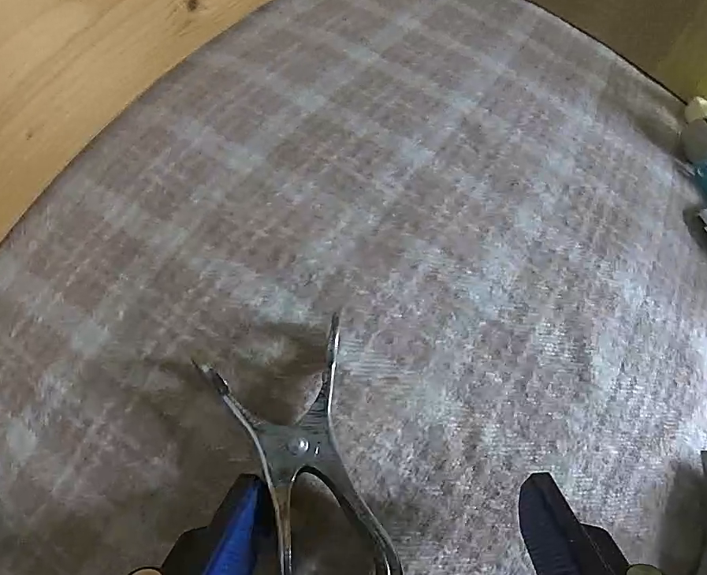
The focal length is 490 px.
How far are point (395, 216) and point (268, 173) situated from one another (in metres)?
0.04

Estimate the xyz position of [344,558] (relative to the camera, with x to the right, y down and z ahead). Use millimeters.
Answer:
(-3, 69, 112)

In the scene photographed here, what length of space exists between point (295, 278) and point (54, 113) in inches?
4.11

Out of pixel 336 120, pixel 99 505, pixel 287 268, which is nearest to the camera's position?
pixel 99 505

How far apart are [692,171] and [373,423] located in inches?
8.14

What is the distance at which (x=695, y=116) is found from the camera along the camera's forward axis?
214mm

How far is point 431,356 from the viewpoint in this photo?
0.457 feet

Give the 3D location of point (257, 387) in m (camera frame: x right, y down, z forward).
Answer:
(-0.027, 0.027, 0.129)

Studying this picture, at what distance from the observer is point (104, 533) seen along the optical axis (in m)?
0.11

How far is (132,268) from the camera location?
139 millimetres

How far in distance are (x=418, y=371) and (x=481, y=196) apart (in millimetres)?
71

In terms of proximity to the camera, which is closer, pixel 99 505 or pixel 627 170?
pixel 99 505

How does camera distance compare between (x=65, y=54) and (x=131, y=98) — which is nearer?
(x=65, y=54)

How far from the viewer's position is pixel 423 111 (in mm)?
183

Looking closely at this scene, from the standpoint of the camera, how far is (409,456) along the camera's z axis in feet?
0.41

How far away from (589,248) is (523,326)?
0.05 meters

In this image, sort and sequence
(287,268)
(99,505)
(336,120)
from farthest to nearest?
(336,120), (287,268), (99,505)

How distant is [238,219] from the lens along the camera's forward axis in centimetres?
15.1

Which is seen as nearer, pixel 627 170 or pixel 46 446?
pixel 46 446

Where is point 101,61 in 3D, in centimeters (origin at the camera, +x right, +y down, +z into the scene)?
(-9.1, -8.3, 14.3)

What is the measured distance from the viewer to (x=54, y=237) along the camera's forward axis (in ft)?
0.46

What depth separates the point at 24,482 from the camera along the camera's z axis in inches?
4.23

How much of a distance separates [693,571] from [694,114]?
0.778ft
